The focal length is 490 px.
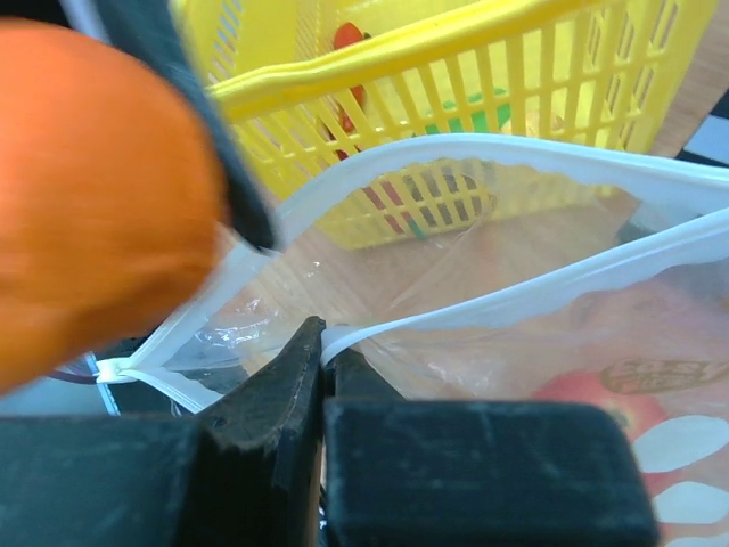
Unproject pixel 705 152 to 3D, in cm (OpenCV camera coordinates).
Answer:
(25.0, -8.9, 36.4)

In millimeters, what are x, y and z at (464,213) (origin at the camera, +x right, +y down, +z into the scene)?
(86, -52, 430)

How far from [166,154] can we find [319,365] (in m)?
0.054

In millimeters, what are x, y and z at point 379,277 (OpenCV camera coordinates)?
(14, 4, 456)

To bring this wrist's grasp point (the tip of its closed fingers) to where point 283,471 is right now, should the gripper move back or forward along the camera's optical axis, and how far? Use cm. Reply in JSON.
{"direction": "back", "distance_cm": 8.9}

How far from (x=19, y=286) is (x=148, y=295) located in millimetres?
19

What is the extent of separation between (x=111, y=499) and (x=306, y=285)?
45.2cm

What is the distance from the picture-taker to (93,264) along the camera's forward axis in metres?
0.070

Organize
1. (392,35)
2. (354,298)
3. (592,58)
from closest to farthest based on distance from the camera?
(392,35)
(592,58)
(354,298)

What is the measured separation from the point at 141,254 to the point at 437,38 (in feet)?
0.627

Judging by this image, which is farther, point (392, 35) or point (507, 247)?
point (507, 247)

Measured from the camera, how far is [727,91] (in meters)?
0.382

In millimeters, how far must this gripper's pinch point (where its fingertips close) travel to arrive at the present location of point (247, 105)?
160

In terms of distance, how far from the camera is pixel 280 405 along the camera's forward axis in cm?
8.3

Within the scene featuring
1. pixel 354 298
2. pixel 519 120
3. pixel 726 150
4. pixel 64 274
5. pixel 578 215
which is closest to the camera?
pixel 64 274

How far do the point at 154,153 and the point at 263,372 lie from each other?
0.048 metres

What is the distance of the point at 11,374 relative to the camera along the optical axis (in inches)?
2.77

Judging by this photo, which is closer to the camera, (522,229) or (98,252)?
(98,252)

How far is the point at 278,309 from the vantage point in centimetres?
47.9

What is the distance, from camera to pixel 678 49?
0.260 metres

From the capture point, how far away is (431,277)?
438 millimetres

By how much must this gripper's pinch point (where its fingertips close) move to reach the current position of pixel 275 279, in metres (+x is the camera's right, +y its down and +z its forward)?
(-0.080, -0.011, 0.347)

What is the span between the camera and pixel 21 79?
0.067 m

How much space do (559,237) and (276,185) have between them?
0.237m

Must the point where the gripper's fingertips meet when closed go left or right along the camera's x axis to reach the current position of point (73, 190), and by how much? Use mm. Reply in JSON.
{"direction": "left", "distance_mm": 30}

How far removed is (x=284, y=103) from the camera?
0.836 feet

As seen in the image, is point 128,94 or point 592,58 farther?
point 592,58
